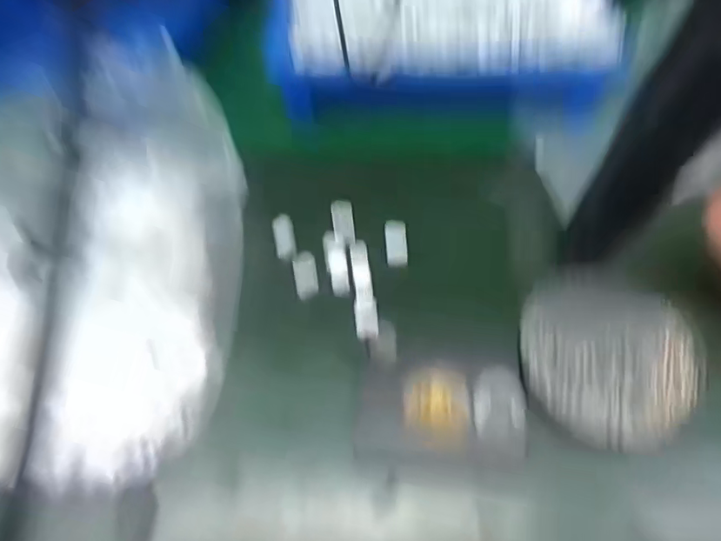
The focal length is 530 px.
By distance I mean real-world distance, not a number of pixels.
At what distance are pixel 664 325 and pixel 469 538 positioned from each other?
19.2 centimetres

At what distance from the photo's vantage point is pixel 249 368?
0.38m

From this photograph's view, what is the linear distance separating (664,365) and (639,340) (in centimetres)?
2.1

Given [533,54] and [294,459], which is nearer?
[294,459]

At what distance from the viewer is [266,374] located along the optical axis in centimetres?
38.4

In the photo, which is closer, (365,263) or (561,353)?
(561,353)

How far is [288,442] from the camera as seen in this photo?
36.4 cm

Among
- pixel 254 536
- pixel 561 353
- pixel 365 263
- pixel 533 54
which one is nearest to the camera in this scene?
pixel 254 536

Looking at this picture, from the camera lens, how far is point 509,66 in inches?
17.98

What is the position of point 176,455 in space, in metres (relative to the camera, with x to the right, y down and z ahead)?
(-0.120, 0.121, 0.348)

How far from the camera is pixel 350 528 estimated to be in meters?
0.33

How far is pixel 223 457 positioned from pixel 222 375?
56 millimetres

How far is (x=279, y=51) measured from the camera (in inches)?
18.42

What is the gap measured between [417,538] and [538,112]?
0.35 metres

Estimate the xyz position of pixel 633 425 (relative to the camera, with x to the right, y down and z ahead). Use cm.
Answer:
(17.4, 9.9, 33.9)

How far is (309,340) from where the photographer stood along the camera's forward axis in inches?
15.66

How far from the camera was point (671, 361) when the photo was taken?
352mm

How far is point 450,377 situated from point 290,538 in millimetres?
140

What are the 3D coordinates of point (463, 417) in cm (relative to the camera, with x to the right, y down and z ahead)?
(6.4, 9.2, 33.2)

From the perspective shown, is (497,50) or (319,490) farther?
(497,50)

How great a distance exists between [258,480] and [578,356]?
0.23 meters

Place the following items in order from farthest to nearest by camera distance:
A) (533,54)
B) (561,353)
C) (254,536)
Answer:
1. (533,54)
2. (561,353)
3. (254,536)

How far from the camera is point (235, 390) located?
37.5cm
